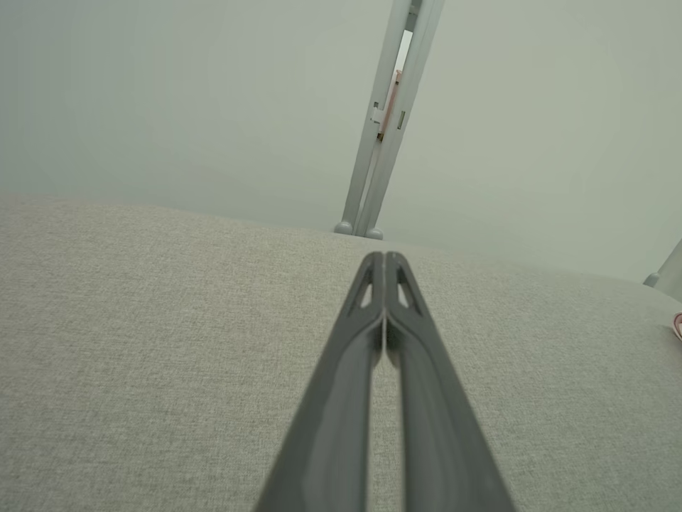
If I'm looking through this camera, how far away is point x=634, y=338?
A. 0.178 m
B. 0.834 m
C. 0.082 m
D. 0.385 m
D

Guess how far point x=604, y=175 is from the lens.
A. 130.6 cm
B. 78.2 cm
B

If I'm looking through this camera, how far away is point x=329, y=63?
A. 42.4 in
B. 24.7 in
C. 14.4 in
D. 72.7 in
B

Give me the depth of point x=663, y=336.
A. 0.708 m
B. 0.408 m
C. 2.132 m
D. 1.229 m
B

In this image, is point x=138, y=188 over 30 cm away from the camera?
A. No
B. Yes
B

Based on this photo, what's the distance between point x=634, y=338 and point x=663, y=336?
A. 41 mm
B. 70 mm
B

